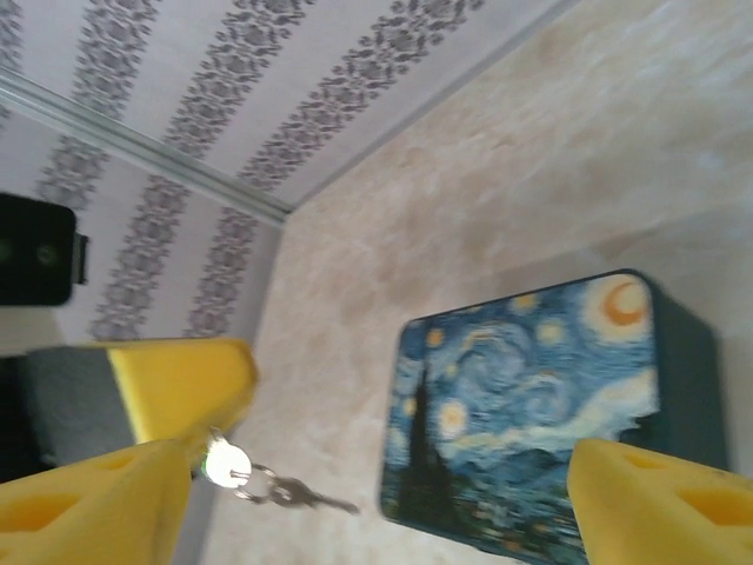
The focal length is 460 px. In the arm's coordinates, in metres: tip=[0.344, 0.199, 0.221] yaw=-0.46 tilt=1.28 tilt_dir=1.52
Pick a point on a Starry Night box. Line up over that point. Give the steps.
Starry Night box: at (541, 412)
Where the gripper would land: right of the picture
Error right in the picture ≈ -0.045 m
Error up in the picture ≈ 0.053 m
Picture right, in the arm's axes = (cos(yaw), sin(yaw)) = (cos(-0.46), sin(-0.46)) = (0.896, -0.444)
Picture up, in the arm's axes = (-sin(yaw), cos(yaw)) = (0.444, 0.896)
Move = error right * picture right + error up * picture up = -0.045 * (0.896, -0.444) + 0.053 * (0.444, 0.896) = (-0.017, 0.067) m
New position = tip + move = (0.344, 0.199) + (-0.017, 0.067) = (0.327, 0.266) m
Length of the move = sqrt((-0.017)^2 + 0.067^2) = 0.069 m
Lined up before the move (within 0.02 m)? 0.069 >= 0.02, so no
